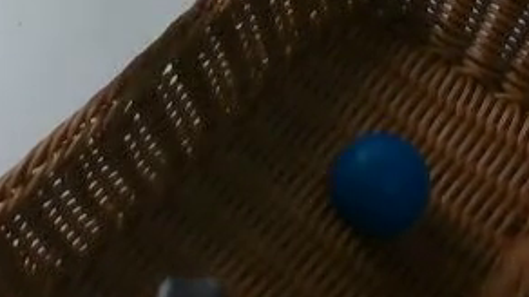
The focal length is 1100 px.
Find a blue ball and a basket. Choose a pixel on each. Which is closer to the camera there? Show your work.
Blue ball: at (381, 178), depth: about 47.5 cm
Basket: at (384, 19), depth: about 57.1 cm
Compare the depths: 47.5 < 57.1
Closer: blue ball
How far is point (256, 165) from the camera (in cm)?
52.6
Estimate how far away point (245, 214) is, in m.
0.511
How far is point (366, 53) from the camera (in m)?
0.561
